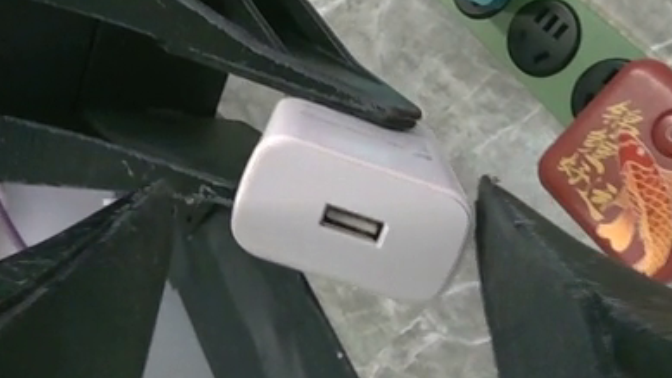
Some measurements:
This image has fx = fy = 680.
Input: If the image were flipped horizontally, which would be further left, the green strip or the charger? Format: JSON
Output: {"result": "the green strip"}
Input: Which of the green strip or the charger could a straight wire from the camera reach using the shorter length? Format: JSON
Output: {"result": "the charger"}
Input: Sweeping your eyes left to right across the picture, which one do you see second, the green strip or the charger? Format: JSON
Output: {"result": "the green strip"}
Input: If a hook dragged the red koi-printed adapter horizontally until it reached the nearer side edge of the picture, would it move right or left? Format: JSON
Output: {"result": "right"}
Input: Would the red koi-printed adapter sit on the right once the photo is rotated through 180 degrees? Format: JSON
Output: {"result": "no"}
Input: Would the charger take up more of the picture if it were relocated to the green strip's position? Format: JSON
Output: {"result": "no"}
